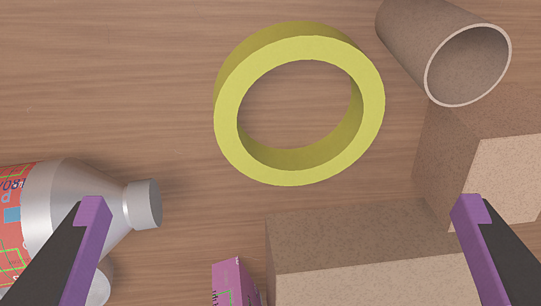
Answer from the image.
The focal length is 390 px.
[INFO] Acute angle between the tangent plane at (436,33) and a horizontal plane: 89°
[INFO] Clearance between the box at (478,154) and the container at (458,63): 38 mm
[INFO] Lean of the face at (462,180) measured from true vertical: 1°
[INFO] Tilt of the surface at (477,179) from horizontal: 0°
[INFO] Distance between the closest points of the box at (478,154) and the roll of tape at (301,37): 42 mm
